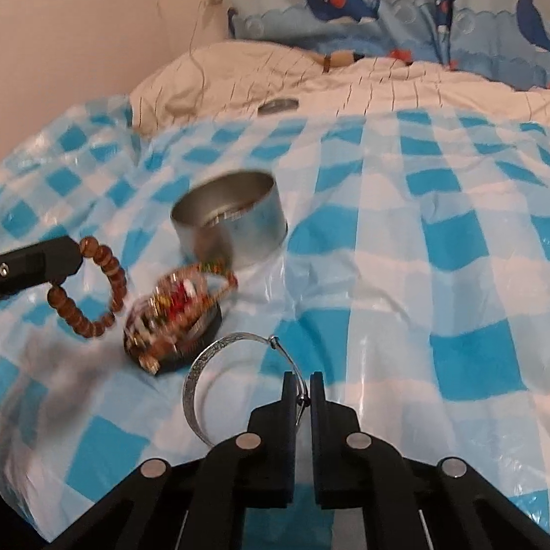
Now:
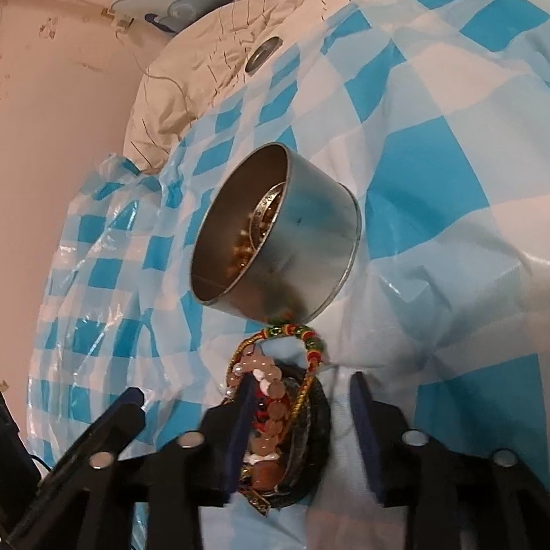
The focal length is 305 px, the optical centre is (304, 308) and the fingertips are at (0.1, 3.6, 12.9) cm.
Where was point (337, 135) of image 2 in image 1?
[296, 191]
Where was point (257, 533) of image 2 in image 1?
[136, 391]
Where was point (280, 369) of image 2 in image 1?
[205, 286]
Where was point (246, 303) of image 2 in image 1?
[200, 244]
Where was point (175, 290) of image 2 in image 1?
[126, 224]
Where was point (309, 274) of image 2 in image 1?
[245, 247]
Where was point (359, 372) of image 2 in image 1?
[250, 304]
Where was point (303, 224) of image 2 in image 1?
[259, 221]
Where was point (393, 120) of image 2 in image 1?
[332, 198]
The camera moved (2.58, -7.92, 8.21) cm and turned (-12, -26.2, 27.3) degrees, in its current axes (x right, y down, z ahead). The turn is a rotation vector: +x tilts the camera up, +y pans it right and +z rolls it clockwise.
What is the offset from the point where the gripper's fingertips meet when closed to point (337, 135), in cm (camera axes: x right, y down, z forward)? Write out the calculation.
In image 1: (296, 191)
Lens distortion: too large to triangulate
Depth: about 17.7 cm
Right of the camera: about 2.2 cm
Down from the camera: about -11.4 cm
From the fingertips = (right, down, depth) - fingertips = (2.2, -11.4, 17.7) - (0.1, 3.6, 12.9) = (2.1, -15.0, 4.8) cm
Would closing now pinch that exact spot? no
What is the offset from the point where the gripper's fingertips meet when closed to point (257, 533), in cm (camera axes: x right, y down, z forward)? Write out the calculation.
In image 1: (136, 391)
Lens distortion: too large to triangulate
Depth: about 12.9 cm
Right of the camera: about -2.5 cm
Down from the camera: about 12.1 cm
From the fingertips = (right, down, depth) - fingertips = (-2.5, 12.1, 12.9) - (0.1, 3.6, 12.9) = (-2.6, 8.5, 0.0) cm
Would closing now pinch that exact spot? no
